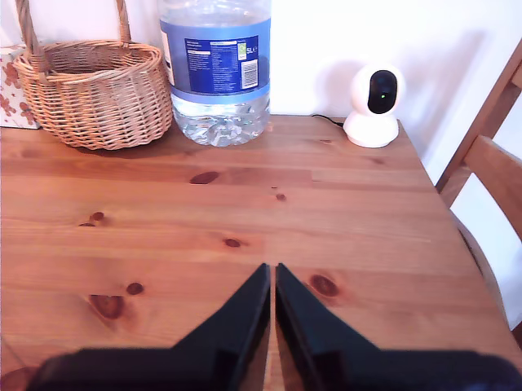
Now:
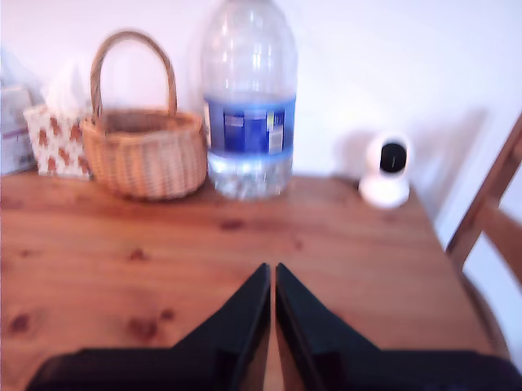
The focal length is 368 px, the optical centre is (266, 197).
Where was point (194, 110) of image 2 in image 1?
[152, 42]
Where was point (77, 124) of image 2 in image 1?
[11, 65]
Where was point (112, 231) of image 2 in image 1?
[66, 191]
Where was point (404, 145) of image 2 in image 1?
[394, 78]
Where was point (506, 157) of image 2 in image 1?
[503, 86]
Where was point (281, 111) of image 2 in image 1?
[254, 37]
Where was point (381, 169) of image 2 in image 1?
[369, 105]
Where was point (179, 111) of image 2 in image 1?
[132, 41]
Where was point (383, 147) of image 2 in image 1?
[371, 80]
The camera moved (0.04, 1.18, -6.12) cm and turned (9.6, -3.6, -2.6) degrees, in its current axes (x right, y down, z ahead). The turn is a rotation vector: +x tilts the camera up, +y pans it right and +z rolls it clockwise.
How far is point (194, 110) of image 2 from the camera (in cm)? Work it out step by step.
In image 1: (152, 42)
Lens distortion: small
With the camera's turn undone = (152, 42) rotated by (-9.6, 3.6, 2.6) degrees = (188, 108)
Disparity in x = 188 − 194 = -6 px, too small to triangulate
Depth by eye ≈ 71.9 cm
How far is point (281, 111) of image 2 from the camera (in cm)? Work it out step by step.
In image 1: (254, 37)
Lens distortion: small
With the camera's turn undone = (254, 37) rotated by (-9.6, 3.6, 2.6) degrees = (283, 106)
Disparity in y = 106 − 111 = -5 px, too small to triangulate
Depth by eye ≈ 57.5 cm
